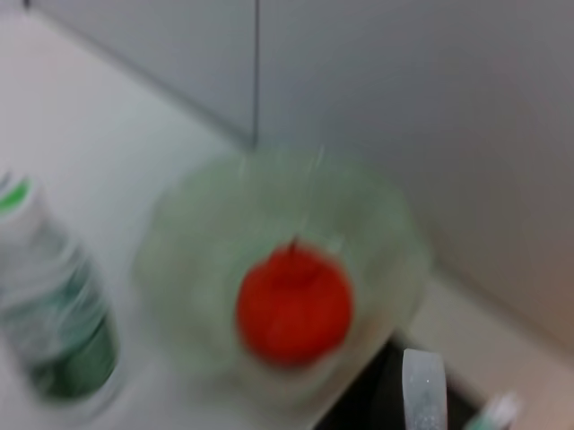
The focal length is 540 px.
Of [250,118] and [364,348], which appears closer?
[364,348]

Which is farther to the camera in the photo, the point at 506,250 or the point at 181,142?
the point at 181,142

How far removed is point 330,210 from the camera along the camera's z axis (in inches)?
18.77

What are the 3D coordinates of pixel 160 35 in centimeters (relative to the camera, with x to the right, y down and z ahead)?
(-13.5, -18.4, 55.7)

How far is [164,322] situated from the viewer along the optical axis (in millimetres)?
388

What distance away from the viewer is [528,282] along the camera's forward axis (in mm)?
412

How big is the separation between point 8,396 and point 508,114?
0.39 meters

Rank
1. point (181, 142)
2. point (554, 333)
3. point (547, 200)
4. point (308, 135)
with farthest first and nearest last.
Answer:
1. point (181, 142)
2. point (308, 135)
3. point (554, 333)
4. point (547, 200)

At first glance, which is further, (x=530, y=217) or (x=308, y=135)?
(x=308, y=135)

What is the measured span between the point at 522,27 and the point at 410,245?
0.589 feet

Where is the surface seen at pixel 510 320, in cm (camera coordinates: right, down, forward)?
(17.6, 8.4, 44.2)

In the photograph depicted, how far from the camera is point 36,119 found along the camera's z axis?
0.60 m

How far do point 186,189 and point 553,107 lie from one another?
0.902 ft

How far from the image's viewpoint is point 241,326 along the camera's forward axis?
0.38m

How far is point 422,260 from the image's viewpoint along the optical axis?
425 mm

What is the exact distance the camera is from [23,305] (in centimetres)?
28.0

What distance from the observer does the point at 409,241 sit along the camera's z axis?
0.44m

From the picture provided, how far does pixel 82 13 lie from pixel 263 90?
0.916ft

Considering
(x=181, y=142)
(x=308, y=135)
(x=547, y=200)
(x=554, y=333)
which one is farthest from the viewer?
(x=181, y=142)

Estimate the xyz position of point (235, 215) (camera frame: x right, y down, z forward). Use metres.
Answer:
(-0.050, -0.001, 0.471)

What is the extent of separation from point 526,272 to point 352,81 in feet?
0.64

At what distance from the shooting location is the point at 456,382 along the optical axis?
0.41m

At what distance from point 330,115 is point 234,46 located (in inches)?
4.49
